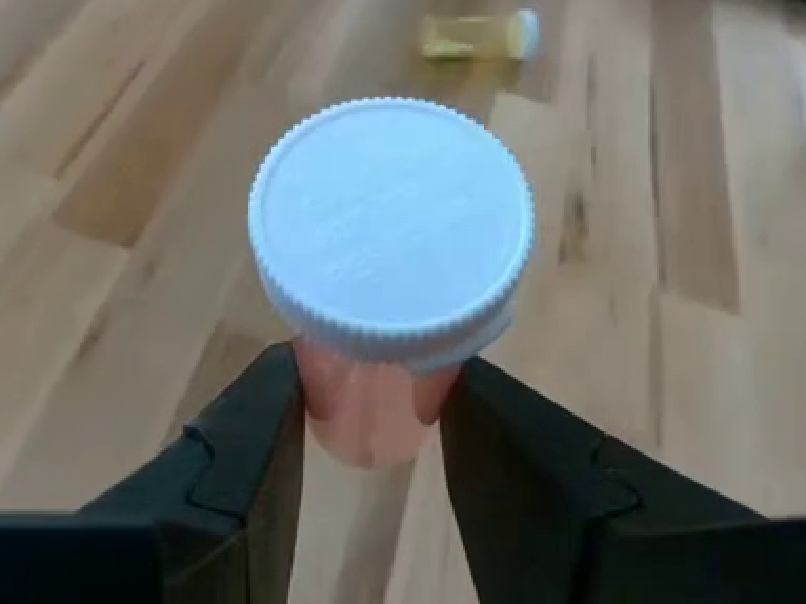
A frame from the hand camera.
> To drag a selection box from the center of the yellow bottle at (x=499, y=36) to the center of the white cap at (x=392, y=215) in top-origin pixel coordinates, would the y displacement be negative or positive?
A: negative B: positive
B
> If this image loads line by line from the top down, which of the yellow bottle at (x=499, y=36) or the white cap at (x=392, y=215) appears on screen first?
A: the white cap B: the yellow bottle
B
